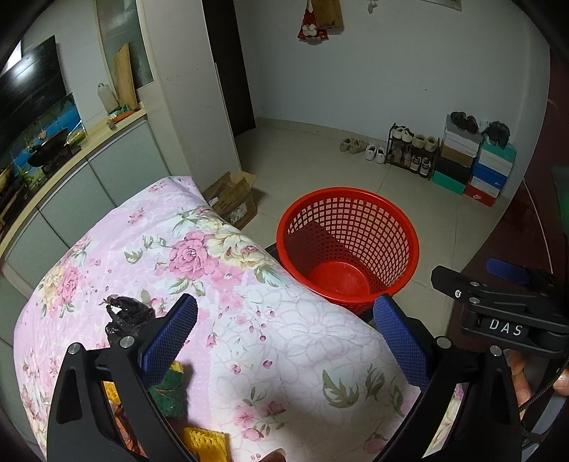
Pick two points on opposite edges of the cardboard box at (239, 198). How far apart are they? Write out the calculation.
True size ≈ 30.1 cm
Opposite edges: (220, 178), (256, 215)
Size in the image = √((256 - 220)² + (215 - 178)²) = 52 px
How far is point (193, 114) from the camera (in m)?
0.849
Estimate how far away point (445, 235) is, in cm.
104.8
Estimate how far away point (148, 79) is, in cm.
64.7
